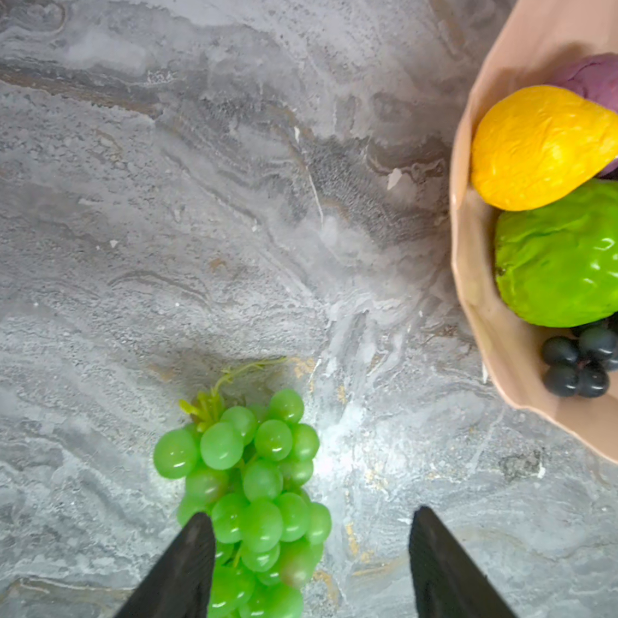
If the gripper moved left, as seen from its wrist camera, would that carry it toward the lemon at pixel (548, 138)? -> no
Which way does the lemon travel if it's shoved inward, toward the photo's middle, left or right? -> left
